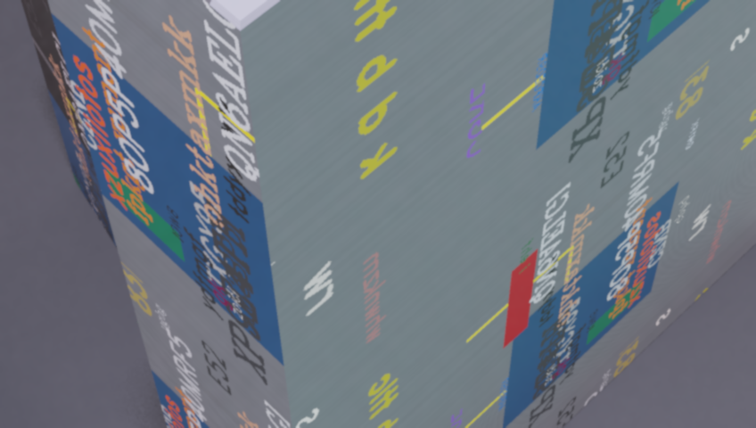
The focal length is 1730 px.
camera-nearest of point (608, 327) and point (382, 3):
Point (382, 3)
camera-nearest of point (551, 292) and point (615, 357):
Point (551, 292)
camera-nearest of point (549, 3) and point (137, 349):
Point (549, 3)
range point (382, 3) to point (615, 357):
26.9 centimeters
point (16, 267) z distance from camera:
55.2 centimeters
real distance point (137, 349) to point (608, 327):
14.9 centimeters
